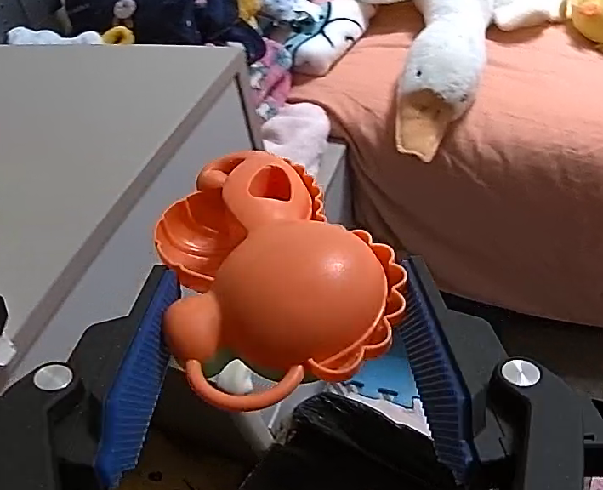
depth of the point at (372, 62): 92.3 cm.
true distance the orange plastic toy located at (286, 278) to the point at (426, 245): 87.9 cm.
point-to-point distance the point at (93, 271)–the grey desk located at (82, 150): 11.6 cm.
